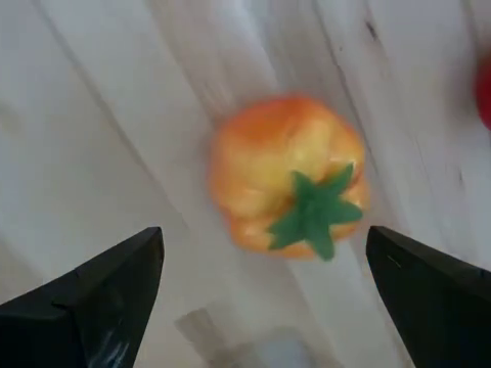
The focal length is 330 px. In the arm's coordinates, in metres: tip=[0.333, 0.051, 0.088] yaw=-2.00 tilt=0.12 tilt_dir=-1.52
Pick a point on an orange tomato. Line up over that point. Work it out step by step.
Orange tomato: pixel (288, 183)
Where the gripper would land: (250, 207)
Offset right in the picture ≈ 0.015 m
Offset up in the picture ≈ 0.011 m
Picture right, in the arm's axes = (cos(yaw), sin(yaw)) = (cos(-2.00), sin(-2.00)) = (-0.416, -0.909)
Picture up, in the arm's axes = (-sin(yaw), cos(yaw)) = (0.909, -0.416)
Move = offset right × picture right + offset up × picture up = 0.015 × (-0.416, -0.909) + 0.011 × (0.909, -0.416) = (0.004, -0.018) m
Target = tip + move = (0.333, 0.051) + (0.004, -0.018) = (0.337, 0.033) m
Length of the move = √(0.004² + (-0.018)²) = 0.018 m
Lined up already (within 0.02 m)? 0.018 < 0.02, so yes
